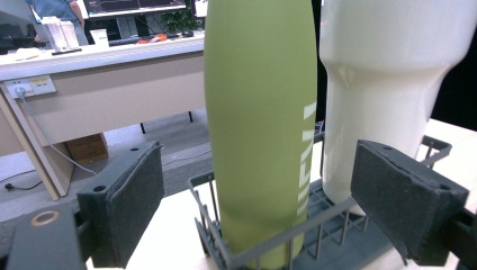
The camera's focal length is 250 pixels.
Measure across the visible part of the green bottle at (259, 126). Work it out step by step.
True size ≈ 6.3 cm
Opposite edges: (209, 126), (313, 126)
Apparent size = 313 − 209 = 104 px
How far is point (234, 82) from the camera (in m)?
0.125
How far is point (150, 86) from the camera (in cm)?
135.4
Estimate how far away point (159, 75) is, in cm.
135.1
